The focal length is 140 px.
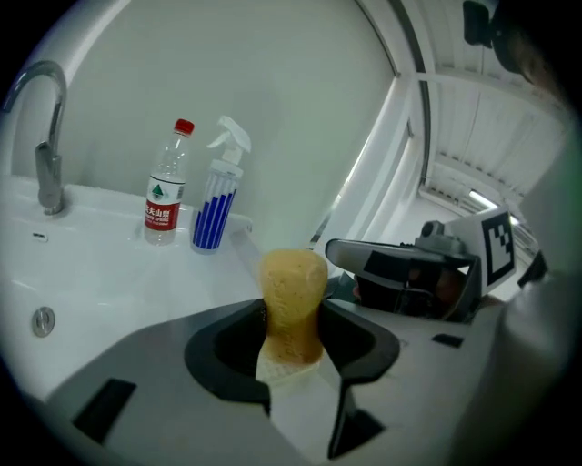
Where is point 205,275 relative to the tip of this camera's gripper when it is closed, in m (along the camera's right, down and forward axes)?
(-0.152, 0.020, 0.095)

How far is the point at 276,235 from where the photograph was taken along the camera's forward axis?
838 millimetres

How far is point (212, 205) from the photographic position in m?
0.22

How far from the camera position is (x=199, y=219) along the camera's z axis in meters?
0.23

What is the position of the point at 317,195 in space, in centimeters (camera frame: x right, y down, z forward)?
(17.0, -23.7, 85.9)

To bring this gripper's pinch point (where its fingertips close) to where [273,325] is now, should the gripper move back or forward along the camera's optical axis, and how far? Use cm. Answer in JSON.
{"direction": "back", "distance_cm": 2.6}

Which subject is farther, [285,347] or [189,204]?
[189,204]

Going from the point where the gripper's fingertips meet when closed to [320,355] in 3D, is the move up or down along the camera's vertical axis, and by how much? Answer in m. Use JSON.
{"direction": "down", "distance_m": 0.043}

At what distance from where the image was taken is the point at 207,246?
24.9 cm

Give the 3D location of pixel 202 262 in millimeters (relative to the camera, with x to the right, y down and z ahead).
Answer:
(-167, 58, 228)

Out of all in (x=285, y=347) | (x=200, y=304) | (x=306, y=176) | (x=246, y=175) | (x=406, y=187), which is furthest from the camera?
(x=406, y=187)

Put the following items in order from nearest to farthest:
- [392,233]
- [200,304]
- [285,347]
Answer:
1. [285,347]
2. [200,304]
3. [392,233]

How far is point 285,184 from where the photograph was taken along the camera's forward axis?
2.217ft

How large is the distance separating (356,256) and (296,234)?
2.730 feet

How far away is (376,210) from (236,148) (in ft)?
5.08

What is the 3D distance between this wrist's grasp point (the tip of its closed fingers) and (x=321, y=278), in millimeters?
33

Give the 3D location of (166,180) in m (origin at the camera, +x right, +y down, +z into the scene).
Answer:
(-0.201, -0.083, 0.169)

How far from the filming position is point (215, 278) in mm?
207

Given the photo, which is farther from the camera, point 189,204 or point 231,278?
point 189,204

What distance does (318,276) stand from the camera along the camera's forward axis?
0.09 meters

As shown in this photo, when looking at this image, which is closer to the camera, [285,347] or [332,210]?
[285,347]

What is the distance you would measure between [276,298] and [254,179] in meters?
0.58

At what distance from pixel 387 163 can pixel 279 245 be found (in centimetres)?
94.6

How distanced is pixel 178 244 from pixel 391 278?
1.125 feet

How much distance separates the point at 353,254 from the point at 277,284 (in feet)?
0.24

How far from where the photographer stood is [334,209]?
3.339 ft

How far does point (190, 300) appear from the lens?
0.15m
